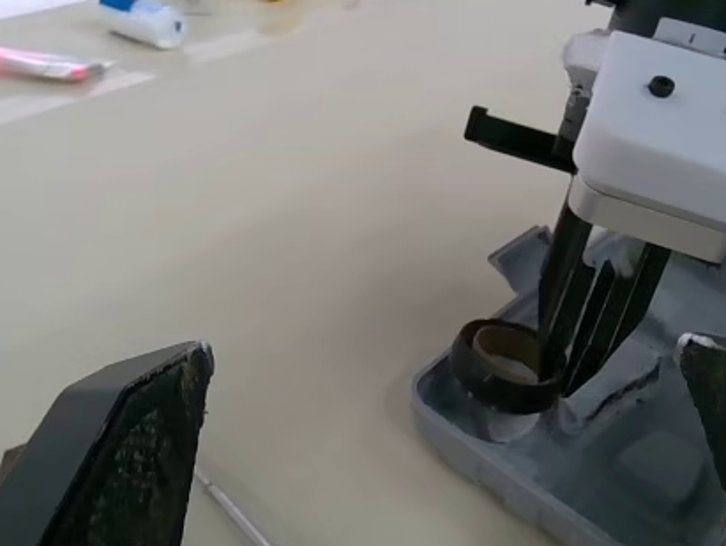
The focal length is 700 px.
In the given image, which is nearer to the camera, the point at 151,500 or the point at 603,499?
the point at 151,500

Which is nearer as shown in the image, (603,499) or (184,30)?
(603,499)

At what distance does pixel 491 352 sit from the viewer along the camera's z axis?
243mm

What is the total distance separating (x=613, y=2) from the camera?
210 mm

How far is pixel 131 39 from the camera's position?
1.967 feet

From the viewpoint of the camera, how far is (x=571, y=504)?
0.224 meters

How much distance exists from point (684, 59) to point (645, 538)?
148mm

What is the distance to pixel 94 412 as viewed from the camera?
0.232 ft

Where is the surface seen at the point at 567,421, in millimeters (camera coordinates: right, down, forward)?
(74, 54, 245)

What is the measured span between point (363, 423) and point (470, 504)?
5.0 centimetres

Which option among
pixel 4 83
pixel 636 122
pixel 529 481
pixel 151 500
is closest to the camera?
pixel 151 500

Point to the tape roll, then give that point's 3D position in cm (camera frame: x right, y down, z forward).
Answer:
[497, 391], at (4.4, 3.9, 22.6)

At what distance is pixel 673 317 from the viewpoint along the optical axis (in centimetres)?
31.3

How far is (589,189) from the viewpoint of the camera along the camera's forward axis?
15.8 cm

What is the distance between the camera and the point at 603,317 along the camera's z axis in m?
0.225

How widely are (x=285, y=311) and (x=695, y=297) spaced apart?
19.3 centimetres

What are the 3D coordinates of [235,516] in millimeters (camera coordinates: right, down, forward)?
(-41, 79, 223)
